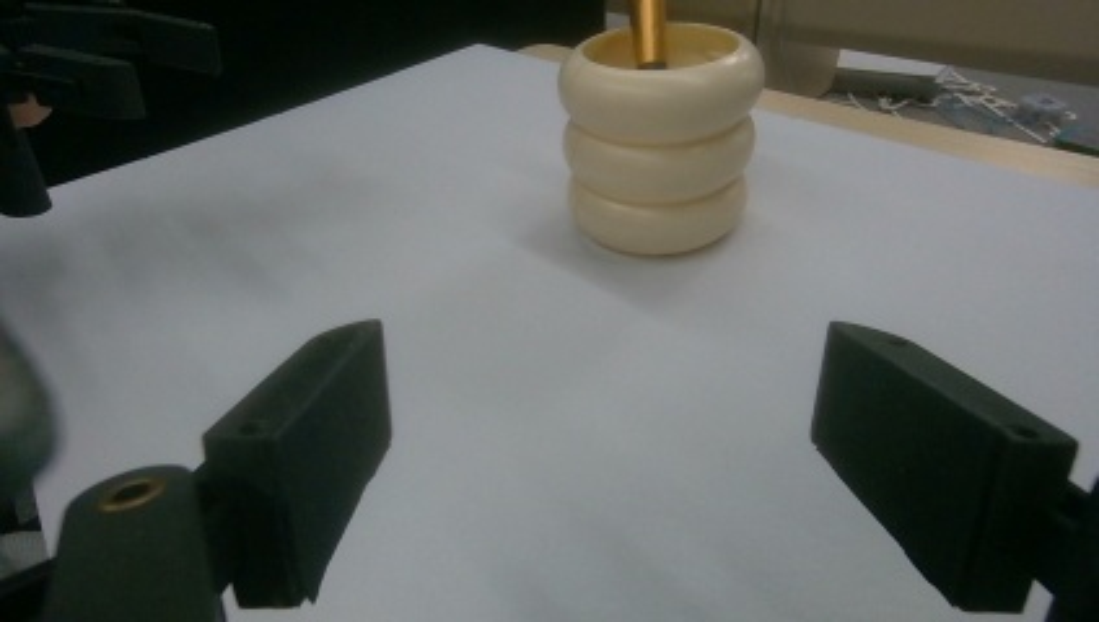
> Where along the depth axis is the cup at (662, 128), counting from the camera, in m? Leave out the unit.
0.257
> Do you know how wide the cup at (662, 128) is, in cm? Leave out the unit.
9.3
